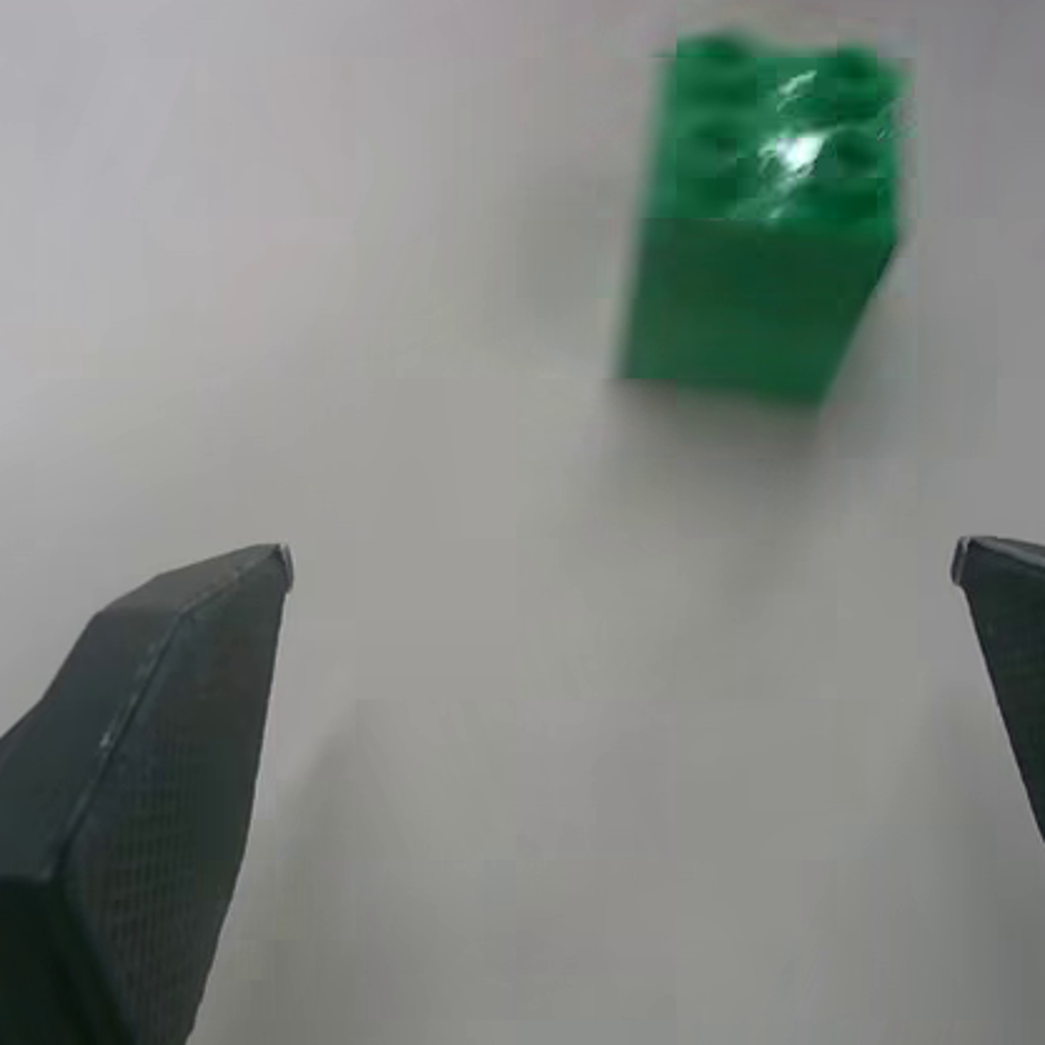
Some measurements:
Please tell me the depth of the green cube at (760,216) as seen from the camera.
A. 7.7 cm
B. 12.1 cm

B

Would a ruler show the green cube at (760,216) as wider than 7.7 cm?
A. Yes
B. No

B

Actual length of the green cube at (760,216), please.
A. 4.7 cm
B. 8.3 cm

A

